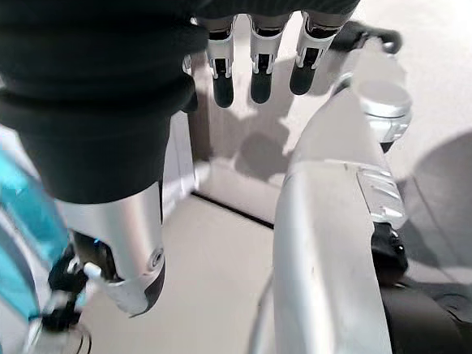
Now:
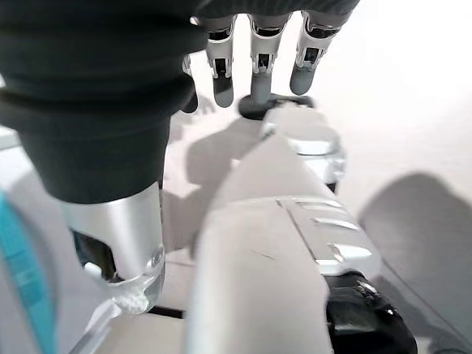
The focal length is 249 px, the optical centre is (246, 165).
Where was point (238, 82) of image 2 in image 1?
hidden
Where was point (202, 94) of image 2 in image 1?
hidden
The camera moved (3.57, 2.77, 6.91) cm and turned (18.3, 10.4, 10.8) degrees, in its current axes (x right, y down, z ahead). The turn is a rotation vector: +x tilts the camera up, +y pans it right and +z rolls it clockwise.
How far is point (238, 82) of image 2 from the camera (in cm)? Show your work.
In image 1: hidden, so can't triangulate
Depth ≈ 70.5 cm
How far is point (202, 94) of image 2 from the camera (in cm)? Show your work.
In image 1: hidden, so can't triangulate
Depth ≈ 74.3 cm
